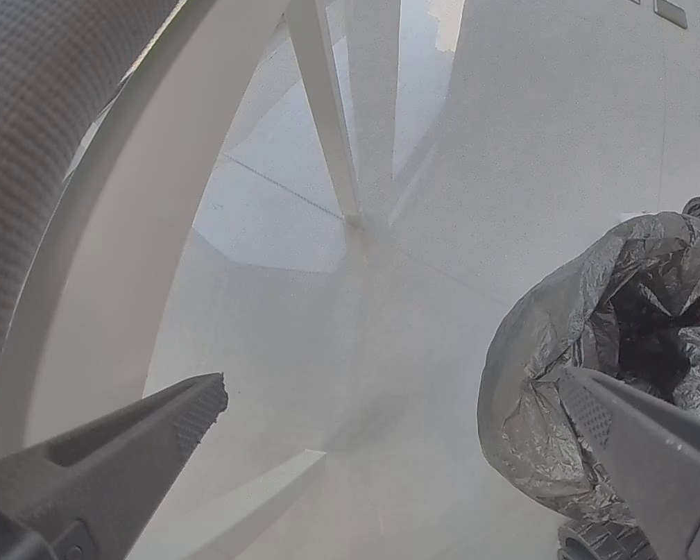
### Estimate how far from the lens the spot at (420, 304) is. [inches] Just the number.
19

### the spot at (517, 393) or the spot at (491, 189) nearer to camera
spot at (517, 393)

### What's the depth to the spot at (207, 261)? [inches] Just the number.
20

